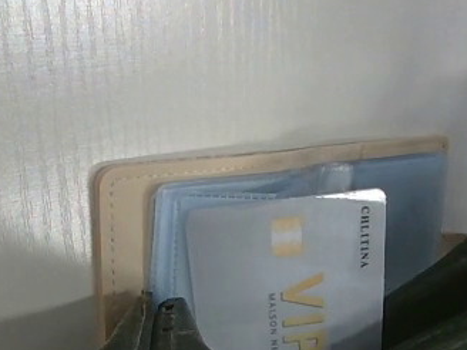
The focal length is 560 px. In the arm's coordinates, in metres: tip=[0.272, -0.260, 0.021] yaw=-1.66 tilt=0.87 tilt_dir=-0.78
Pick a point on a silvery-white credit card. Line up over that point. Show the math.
Silvery-white credit card: pixel (288, 272)
Where the gripper would land: (152, 304)
Error right in the image ≈ 0.025 m
Error up in the image ≈ 0.010 m
Image right, in the arm's axes = (cos(yaw), sin(yaw)) = (cos(-1.66), sin(-1.66)) = (-0.089, -0.996)
Image up, in the arm's axes = (-sin(yaw), cos(yaw)) = (0.996, -0.089)
Move = error right × image right + error up × image up = 0.025 × (-0.089, -0.996) + 0.010 × (0.996, -0.089) = (0.008, -0.026) m
New position = tip + move = (0.272, -0.260) + (0.008, -0.026) = (0.280, -0.286) m
Length of the move = √(0.008² + (-0.026)²) = 0.027 m
Already lined up (within 0.02 m)? 0.027 ≥ 0.02, so no
